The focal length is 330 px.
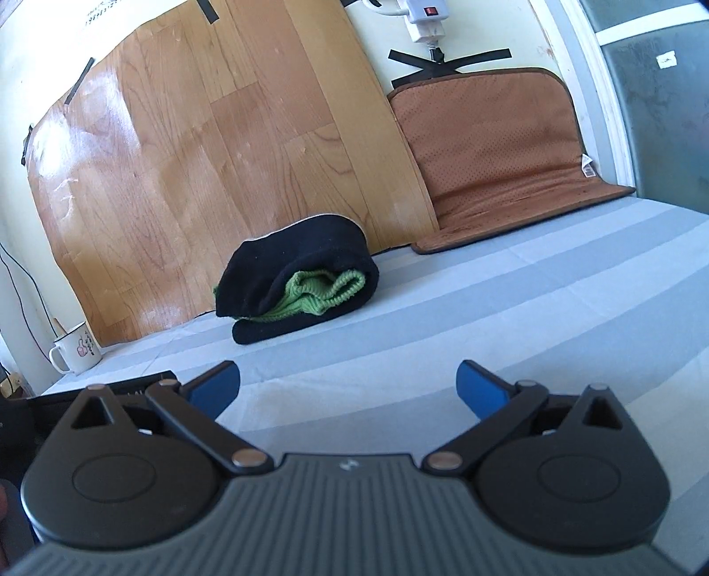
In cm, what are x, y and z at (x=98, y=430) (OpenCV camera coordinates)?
(-5.8, 3.2, 5.3)

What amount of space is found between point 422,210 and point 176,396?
0.457 m

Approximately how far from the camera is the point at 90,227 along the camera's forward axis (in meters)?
0.497

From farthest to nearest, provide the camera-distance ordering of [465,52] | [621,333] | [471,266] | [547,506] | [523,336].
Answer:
1. [465,52]
2. [471,266]
3. [523,336]
4. [621,333]
5. [547,506]

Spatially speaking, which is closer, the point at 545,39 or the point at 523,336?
the point at 523,336

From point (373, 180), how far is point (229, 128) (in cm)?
25.0

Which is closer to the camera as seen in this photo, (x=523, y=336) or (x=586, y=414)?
(x=586, y=414)

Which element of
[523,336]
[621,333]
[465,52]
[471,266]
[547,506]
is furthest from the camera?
[465,52]

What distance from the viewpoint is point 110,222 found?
498 millimetres

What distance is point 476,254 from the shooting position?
0.343m

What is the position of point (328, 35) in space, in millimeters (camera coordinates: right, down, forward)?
(-37, -407, 410)

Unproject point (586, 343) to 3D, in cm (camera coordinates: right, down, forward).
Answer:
(14.1, 3.2, 15.9)

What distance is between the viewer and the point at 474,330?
0.228 meters

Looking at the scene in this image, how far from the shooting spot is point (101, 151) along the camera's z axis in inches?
17.55

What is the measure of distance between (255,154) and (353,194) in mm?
173

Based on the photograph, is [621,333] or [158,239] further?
[158,239]

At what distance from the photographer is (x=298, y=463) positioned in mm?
55

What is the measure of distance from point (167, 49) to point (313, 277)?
49.9cm

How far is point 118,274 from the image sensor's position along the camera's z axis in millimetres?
536

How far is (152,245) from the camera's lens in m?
0.524

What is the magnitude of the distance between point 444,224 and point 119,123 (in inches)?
23.57

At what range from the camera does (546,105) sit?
0.448 meters

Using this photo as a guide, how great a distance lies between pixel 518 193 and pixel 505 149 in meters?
0.079
